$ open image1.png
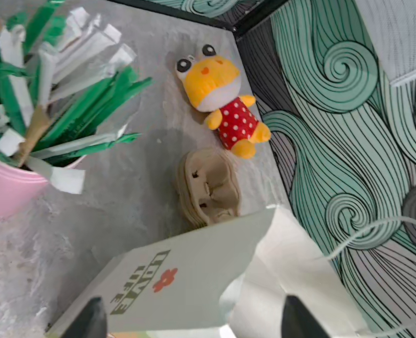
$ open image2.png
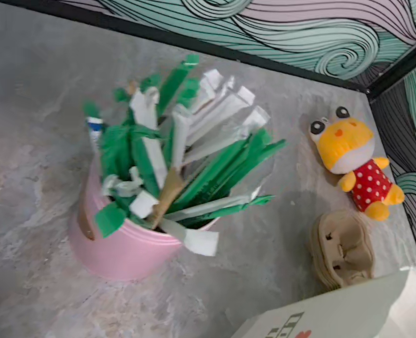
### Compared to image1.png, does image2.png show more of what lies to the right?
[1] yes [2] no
[2]

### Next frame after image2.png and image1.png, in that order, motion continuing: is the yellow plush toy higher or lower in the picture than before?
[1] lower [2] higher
[2]

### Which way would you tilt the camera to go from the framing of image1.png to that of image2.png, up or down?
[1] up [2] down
[1]

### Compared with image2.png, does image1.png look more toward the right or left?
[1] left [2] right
[2]

